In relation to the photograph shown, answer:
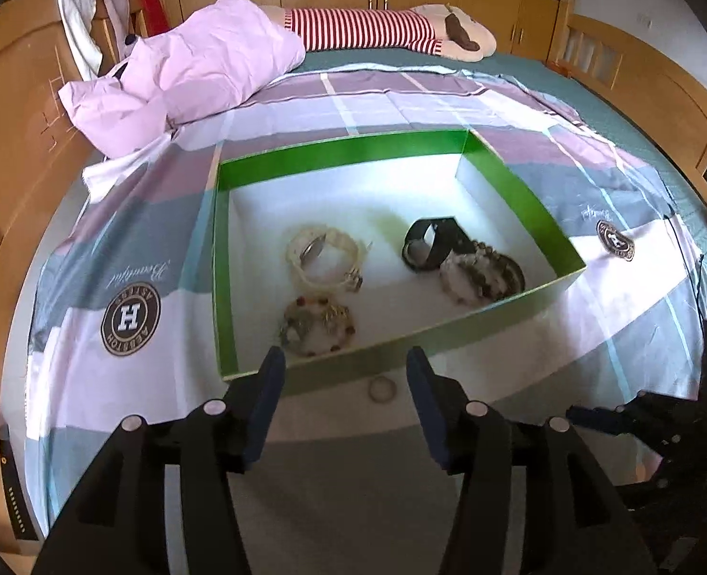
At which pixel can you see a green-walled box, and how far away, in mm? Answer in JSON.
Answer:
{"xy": [344, 154], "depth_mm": 275}

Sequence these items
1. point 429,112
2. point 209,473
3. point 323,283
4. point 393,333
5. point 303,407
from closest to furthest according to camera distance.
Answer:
point 209,473 < point 303,407 < point 393,333 < point 323,283 < point 429,112

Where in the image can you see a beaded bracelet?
(318, 325)

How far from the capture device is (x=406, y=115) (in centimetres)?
44.0

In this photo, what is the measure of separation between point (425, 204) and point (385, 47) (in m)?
0.848

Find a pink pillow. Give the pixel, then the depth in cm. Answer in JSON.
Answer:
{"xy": [192, 75], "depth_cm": 38.4}

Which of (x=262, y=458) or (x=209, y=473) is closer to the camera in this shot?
(x=209, y=473)

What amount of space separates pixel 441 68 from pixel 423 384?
0.794 metres

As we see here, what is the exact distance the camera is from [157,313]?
23.4 centimetres

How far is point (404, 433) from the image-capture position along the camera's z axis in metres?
0.191

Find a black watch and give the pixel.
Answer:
(432, 244)

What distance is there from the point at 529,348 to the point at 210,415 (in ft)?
0.823

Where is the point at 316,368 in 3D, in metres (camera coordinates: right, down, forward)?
(-0.020, 0.045, 0.158)

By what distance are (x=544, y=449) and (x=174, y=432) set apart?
10.4 cm

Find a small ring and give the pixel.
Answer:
[382,389]

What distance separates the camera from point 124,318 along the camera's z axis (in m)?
0.227

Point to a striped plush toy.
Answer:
[391, 23]

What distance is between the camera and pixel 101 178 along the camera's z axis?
1.027ft

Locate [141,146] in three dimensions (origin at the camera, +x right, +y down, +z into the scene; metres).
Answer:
(-0.332, -0.220, 0.332)

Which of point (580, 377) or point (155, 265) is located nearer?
point (580, 377)

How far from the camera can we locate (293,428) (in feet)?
0.628

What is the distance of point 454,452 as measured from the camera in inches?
2.54

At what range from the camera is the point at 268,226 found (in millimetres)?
291
